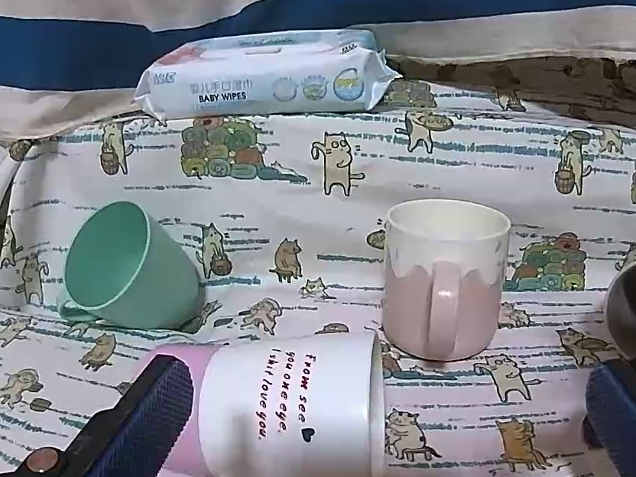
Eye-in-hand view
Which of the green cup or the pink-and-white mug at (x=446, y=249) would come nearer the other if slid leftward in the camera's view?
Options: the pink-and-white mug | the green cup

the pink-and-white mug

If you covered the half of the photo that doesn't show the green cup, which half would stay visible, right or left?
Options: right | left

left

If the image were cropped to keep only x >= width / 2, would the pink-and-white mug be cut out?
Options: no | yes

no

